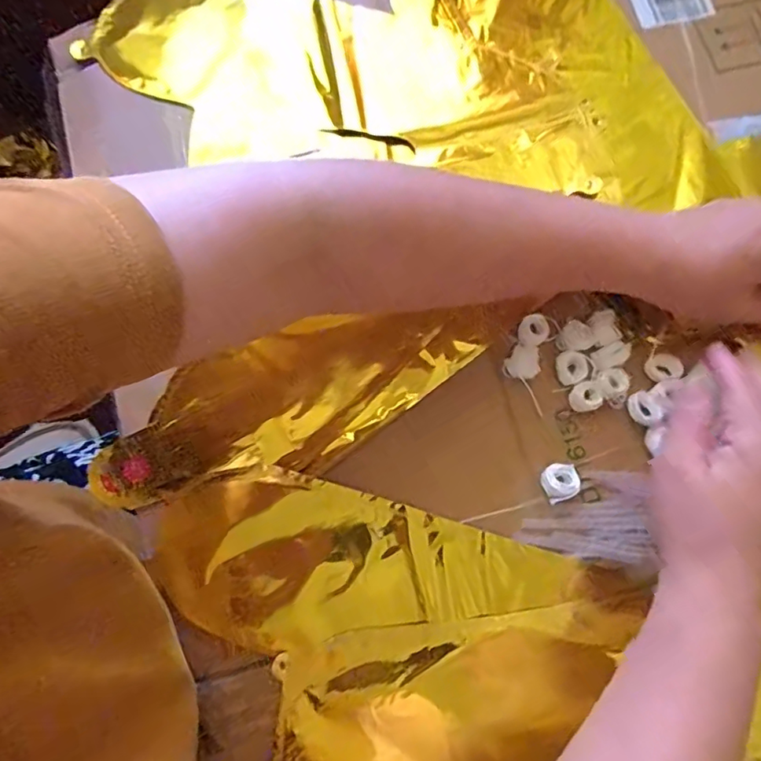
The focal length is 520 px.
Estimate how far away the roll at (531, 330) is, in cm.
34.7
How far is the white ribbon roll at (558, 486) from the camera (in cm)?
33.0
